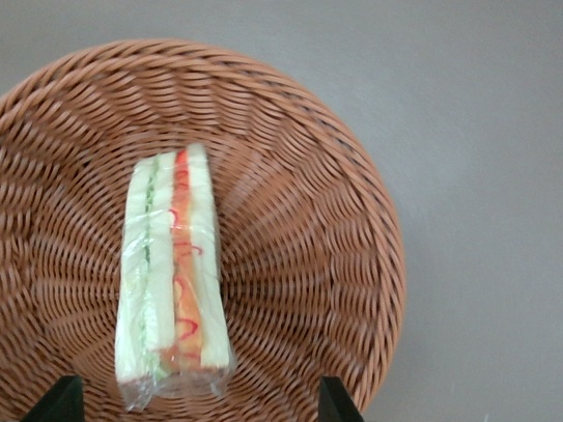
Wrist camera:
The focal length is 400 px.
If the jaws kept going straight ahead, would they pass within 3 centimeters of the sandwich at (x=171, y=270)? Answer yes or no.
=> no
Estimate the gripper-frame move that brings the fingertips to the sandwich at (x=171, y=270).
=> 1.9 centimeters to the left, 3.8 centimeters up, 4.4 centimeters forward
